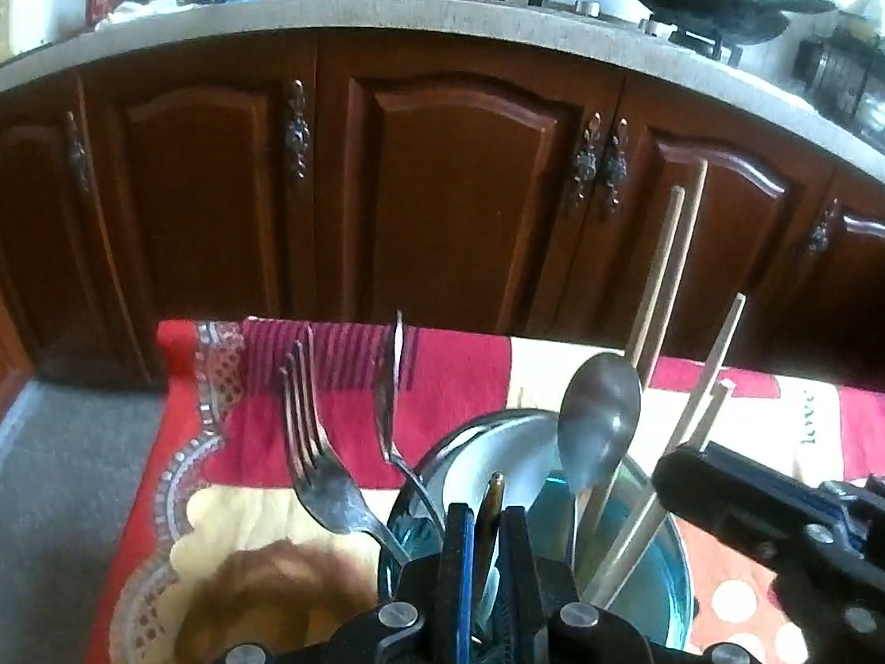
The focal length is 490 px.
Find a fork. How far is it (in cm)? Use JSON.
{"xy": [327, 489], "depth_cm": 13.0}
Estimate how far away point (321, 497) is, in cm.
12.8
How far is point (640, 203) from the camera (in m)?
0.656
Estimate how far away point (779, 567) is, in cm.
9.1
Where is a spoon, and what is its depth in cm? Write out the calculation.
Location: (601, 396)
Edge pixels: (557, 441), (620, 462)
Apparent size = √((620 − 557)² + (462 − 441)²) = 66 px
Physical size ≈ 2.5 cm
Depth = focal length × physical size ÷ apparent size = 490 × 2.5 ÷ 66 = 18.6 cm
